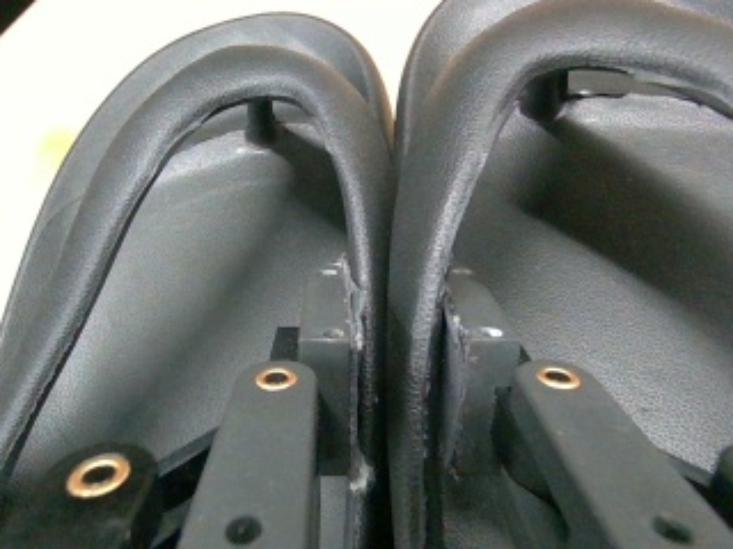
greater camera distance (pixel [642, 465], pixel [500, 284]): pixel [500, 284]
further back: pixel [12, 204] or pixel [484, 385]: pixel [12, 204]
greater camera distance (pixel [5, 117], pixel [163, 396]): pixel [5, 117]
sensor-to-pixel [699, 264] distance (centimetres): 15.1
